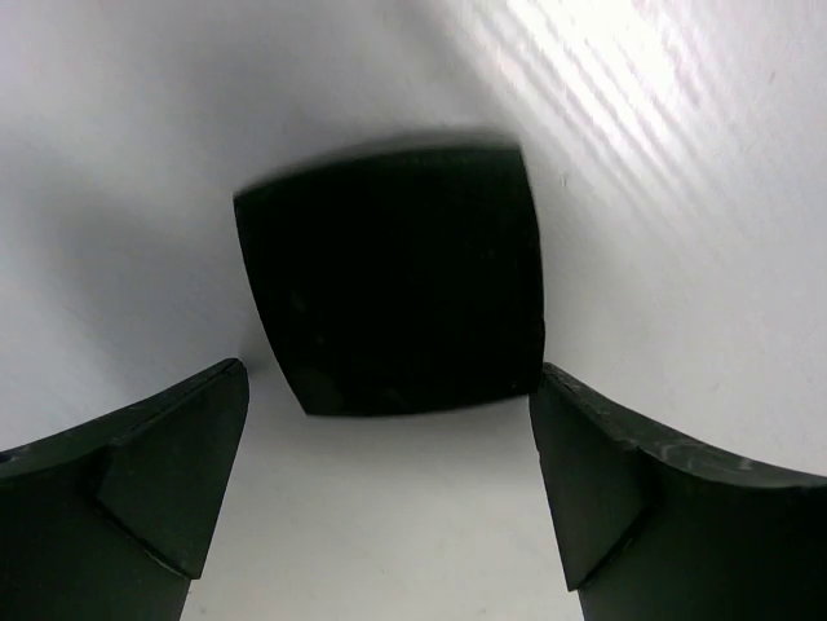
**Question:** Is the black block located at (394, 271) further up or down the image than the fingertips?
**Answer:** up

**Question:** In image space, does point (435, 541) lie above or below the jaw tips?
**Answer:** below

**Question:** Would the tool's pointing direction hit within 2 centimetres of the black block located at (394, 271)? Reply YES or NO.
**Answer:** NO

